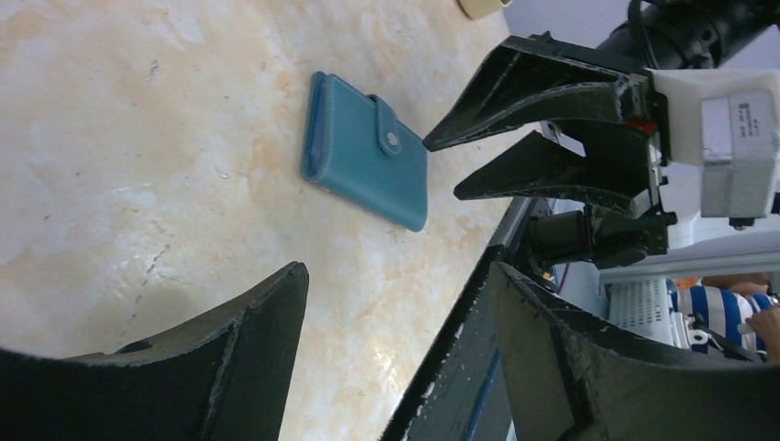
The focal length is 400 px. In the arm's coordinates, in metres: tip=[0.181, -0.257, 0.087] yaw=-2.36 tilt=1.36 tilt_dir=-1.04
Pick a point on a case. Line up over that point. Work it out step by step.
Case: at (368, 152)
Going straight down, the gripper lands at: (273, 296)
Gap right in the image: about 0.042 m
Gap up in the image: about 0.093 m
Image right, in the arm's axes = (cos(yaw), sin(yaw)) = (cos(-2.36), sin(-2.36)) = (-0.710, -0.704)
Image up, in the arm's axes = (-sin(yaw), cos(yaw)) = (0.704, -0.710)
Move = gap right * image right + gap up * image up = 0.042 * (-0.710, -0.704) + 0.093 * (0.704, -0.710) = (0.036, -0.096) m
Target = tip + move = (0.181, -0.257) + (0.036, -0.096) = (0.217, -0.353) m
Distance to move = sqrt(0.036^2 + (-0.096)^2) = 0.103 m
Lined up to begin with (within 0.02 m)? 0.103 >= 0.02, so no
